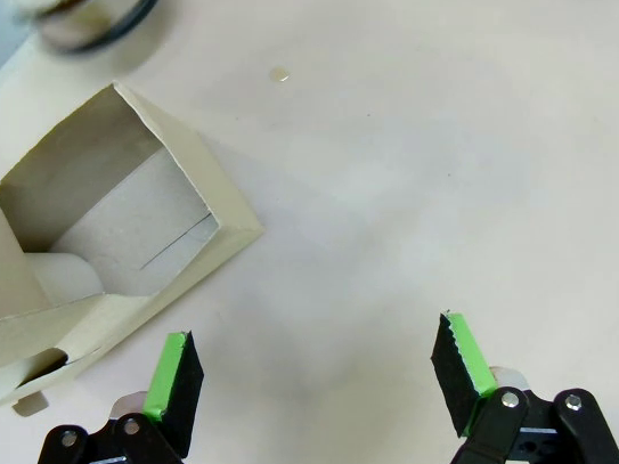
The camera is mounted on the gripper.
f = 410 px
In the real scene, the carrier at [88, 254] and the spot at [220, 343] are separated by 11.3cm, point to point.
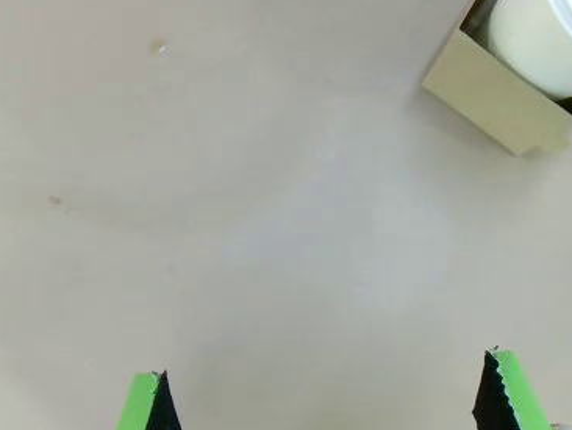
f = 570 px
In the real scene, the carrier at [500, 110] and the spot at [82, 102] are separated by 27.8cm, point to point.
